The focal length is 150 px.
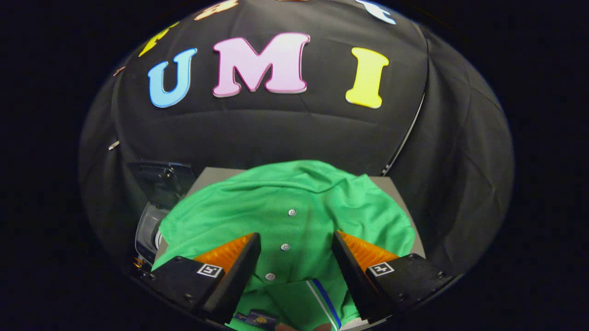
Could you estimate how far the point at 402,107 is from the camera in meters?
0.462

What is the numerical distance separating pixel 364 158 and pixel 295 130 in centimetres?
35.5

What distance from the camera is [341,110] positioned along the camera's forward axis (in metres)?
0.503

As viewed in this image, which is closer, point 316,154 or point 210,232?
point 210,232

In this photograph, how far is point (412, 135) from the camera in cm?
51.4

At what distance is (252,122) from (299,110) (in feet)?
0.598

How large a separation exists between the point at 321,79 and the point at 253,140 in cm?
37.7

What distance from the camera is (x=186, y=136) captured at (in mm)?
532

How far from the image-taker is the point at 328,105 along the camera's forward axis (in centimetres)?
49.2

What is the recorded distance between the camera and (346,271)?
0.086 metres

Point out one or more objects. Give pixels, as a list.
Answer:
- green polo shirt (294, 202)

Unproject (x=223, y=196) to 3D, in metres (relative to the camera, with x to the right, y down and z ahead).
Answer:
(-0.099, 0.036, 0.179)

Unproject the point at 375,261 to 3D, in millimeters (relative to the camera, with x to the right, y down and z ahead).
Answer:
(54, 72, 78)

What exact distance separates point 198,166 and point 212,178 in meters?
0.534

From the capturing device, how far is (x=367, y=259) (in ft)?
0.272

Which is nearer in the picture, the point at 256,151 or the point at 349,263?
the point at 349,263

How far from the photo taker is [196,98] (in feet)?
1.396

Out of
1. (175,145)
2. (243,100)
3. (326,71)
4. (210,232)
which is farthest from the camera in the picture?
(175,145)
